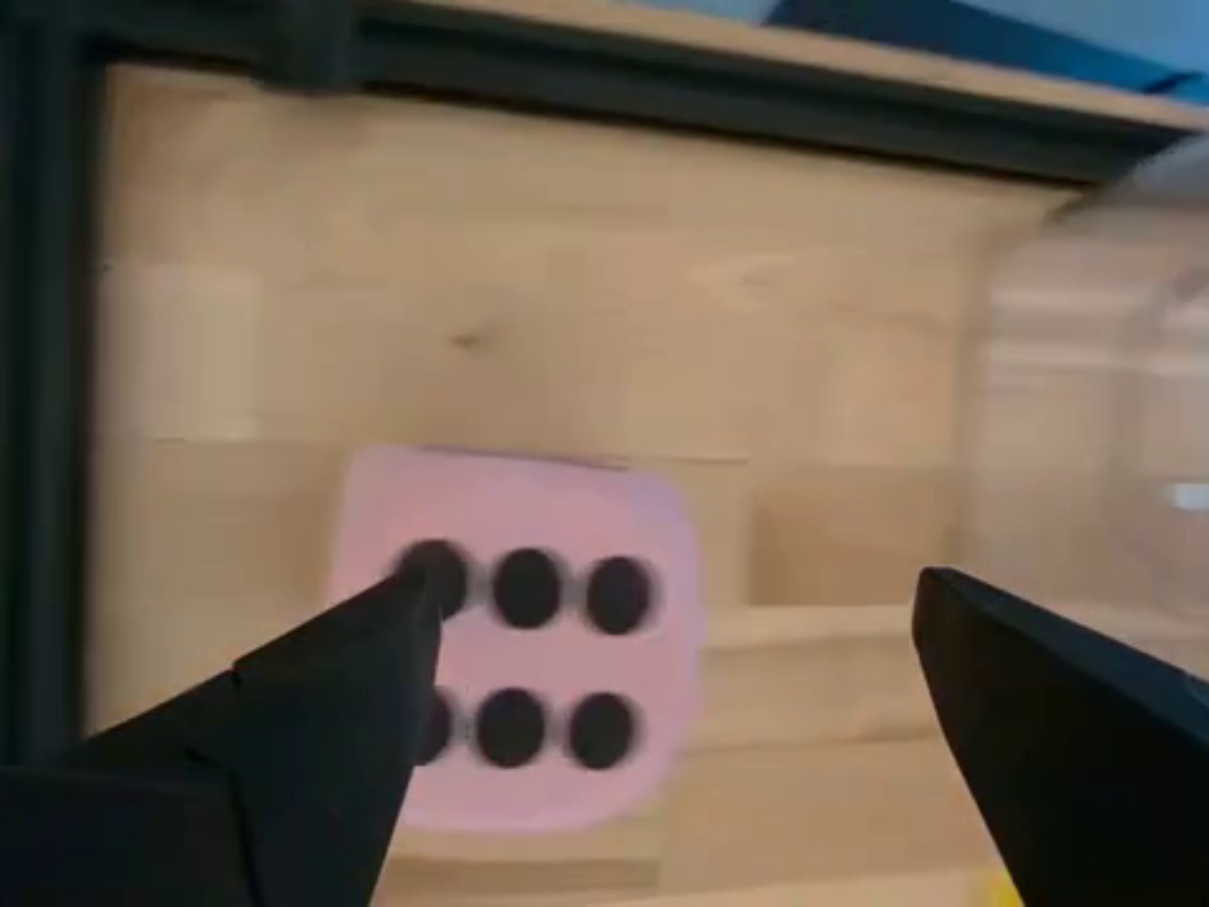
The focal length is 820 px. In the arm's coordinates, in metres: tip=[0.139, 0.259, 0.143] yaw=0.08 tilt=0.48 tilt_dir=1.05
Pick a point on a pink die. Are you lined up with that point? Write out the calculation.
Pink die: pixel (515, 666)
Where the gripper would land: (498, 543)
Gap right in the picture ≈ 0.006 m
Gap up in the picture ≈ -0.037 m
Picture right, in the arm's axes = (cos(yaw), sin(yaw)) = (cos(0.08), sin(0.08)) = (0.997, 0.080)
Picture up, in the arm's axes = (-sin(yaw), cos(yaw)) = (-0.080, 0.997)
Move = gap right * picture right + gap up * picture up = 0.006 * (0.997, 0.080) + (-0.037) * (-0.080, 0.997) = (0.009, -0.036) m
Target = tip + move = (0.139, 0.259) + (0.009, -0.036) = (0.148, 0.223) m
Length of the move = sqrt(0.009^2 + (-0.036)^2) = 0.037 m
Lined up (within 0.02 m)? 0.037 >= 0.02, so no
